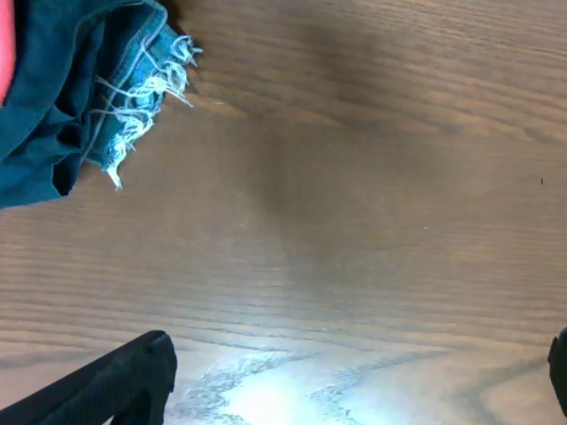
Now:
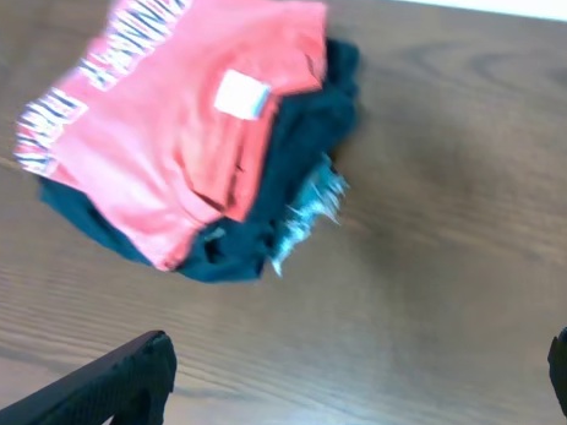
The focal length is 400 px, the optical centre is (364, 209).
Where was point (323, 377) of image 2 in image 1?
[202, 310]
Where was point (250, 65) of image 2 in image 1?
out of view
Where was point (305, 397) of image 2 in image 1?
[180, 338]
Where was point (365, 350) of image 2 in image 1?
[253, 269]
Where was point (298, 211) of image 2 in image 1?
[128, 91]
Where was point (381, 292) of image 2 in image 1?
[266, 193]
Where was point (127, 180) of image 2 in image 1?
out of view
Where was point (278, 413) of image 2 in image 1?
hidden
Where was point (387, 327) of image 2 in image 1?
[278, 237]
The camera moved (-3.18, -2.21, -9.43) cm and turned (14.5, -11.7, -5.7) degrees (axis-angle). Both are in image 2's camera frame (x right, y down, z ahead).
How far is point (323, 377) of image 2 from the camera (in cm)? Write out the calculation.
In image 1: (202, 310)
Lens distortion: small
Without the rotation = (202, 310) rotated by (-14.5, 11.7, 5.7) degrees = (266, 403)
Shift in x = 266 - 323 = -57 px
Pixels from centre = 266 - 364 = -98 px
Depth = (focal length * move right - pixels from centre * move ahead) / shift = (400 * (-3.18) - (-98) * (-9.43)) / (-57) = (-1272 - 924.14) / (-57) = -2196.14 / (-57) = 38.5 cm
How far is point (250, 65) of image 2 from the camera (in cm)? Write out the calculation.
In image 1: out of view, so can't triangulate
Estimated depth: about 32.5 cm
